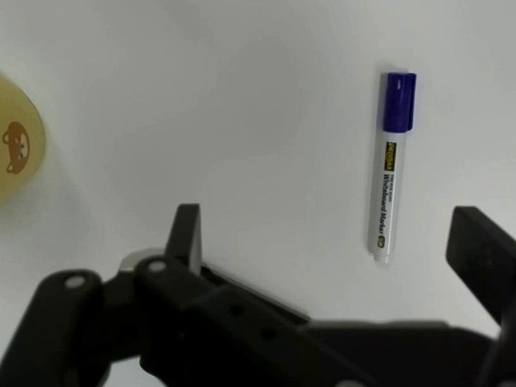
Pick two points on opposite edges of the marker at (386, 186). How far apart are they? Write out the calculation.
Physical size ~ 13.0 cm
Edge pixels: (375, 260), (403, 73)
Size in pixels = sqrt((403 - 375)**2 + (260 - 73)**2) = 189 px
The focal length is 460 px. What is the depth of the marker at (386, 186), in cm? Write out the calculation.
Distance from the camera = focal length * physical size / size in pixels = 460 * 13.0 / 189 = 31.6 cm
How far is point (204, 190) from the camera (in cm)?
32.4
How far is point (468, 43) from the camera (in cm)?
29.7
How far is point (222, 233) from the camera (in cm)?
33.2
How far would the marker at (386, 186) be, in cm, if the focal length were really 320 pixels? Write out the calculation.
Distance from the camera = focal length * physical size / size in pixels = 320 * 13.0 / 189 = 22.0 cm
